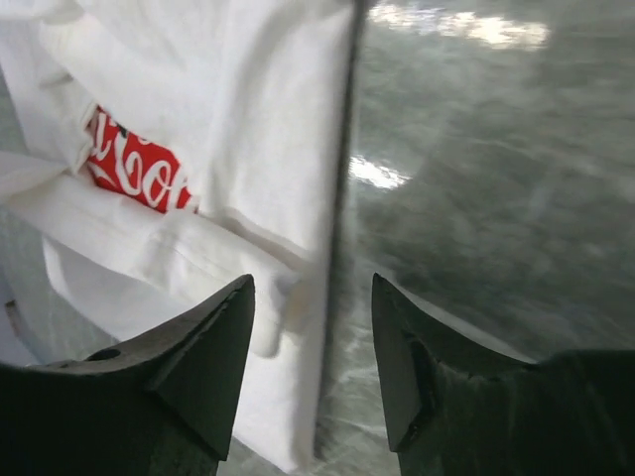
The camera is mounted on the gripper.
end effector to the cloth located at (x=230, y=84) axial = 6.2 cm
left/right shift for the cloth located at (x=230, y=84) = Left by 3.3 cm
